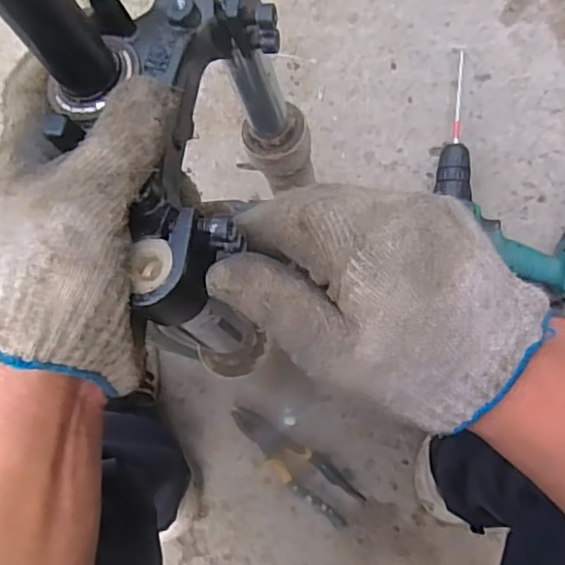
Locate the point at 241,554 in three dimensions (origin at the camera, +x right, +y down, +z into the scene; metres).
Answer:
(-0.050, 0.332, 0.755)

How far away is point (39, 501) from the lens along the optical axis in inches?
9.52

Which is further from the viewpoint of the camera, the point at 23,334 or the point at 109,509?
the point at 109,509

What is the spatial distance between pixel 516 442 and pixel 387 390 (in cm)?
5.5

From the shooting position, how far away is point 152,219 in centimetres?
25.3

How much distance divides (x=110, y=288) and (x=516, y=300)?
15.6 cm

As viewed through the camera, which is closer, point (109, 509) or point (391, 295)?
point (391, 295)

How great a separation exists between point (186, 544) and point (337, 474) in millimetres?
204

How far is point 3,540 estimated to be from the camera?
234 mm

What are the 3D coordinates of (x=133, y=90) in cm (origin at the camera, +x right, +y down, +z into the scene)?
(-5.8, -7.5, 23.8)

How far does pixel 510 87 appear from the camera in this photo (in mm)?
804

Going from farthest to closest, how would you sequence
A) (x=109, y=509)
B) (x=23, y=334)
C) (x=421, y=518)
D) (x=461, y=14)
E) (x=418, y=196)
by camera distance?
(x=461, y=14), (x=421, y=518), (x=109, y=509), (x=418, y=196), (x=23, y=334)

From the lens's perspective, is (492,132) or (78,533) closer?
(78,533)

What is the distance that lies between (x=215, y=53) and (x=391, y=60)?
0.585 meters

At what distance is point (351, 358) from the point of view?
235 mm

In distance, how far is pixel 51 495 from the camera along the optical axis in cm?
24.6

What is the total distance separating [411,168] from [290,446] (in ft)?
1.256

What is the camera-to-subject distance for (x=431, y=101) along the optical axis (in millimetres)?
810

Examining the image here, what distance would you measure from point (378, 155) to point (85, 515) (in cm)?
63.8

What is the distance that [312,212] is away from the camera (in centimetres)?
24.5

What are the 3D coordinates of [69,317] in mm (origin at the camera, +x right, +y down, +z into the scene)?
(-77, 13, 220)

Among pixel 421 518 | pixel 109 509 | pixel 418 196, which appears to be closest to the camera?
pixel 418 196

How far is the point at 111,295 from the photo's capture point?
228 millimetres
